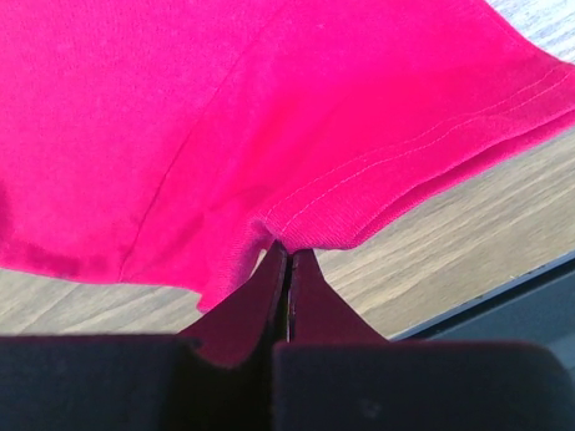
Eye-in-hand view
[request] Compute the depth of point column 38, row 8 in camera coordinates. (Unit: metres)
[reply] roughly 0.209 metres
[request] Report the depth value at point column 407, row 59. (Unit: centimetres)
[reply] roughly 21.3 centimetres
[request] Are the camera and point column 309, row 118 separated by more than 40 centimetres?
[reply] no
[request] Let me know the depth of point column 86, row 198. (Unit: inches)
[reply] roughly 9.6 inches
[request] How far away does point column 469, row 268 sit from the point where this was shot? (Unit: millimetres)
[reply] roughly 263 millimetres
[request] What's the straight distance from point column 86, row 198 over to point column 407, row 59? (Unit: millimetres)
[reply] roughly 167 millimetres
